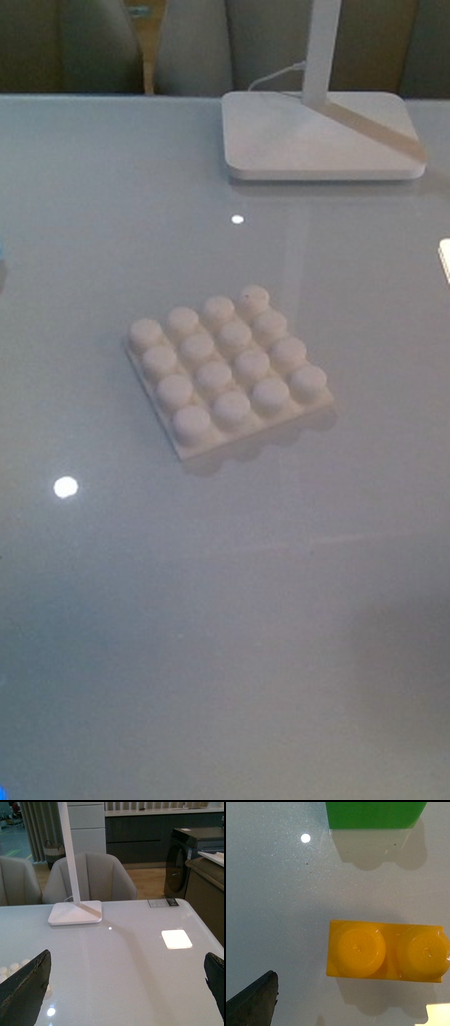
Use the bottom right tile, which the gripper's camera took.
estimated depth of the yellow block at [388, 951]: 12 cm.
the yellow block at [388, 951] side relative to gripper (left/right): Right.
